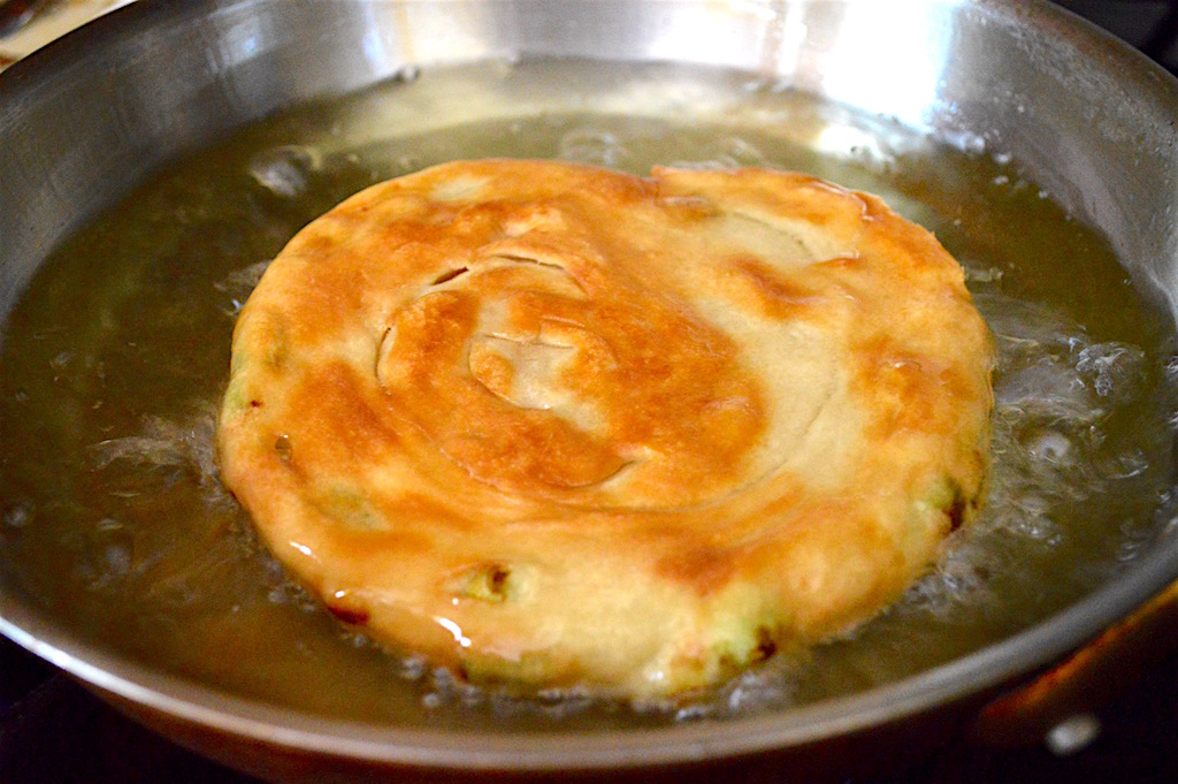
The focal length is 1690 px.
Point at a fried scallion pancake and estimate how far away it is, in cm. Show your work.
Pixel: (606, 420)
Opposite edges: (217, 432), (989, 408)
Span in pixels = sqrt((989 - 217)^2 + (432 - 408)^2) = 772 px
True span: about 17.5 cm
Depth = focal length * true span / span in pixels = 1690 * 17.5 / 772 = 38.3 cm
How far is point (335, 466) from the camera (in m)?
0.371
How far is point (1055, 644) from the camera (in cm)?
30.8
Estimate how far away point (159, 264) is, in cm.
45.9
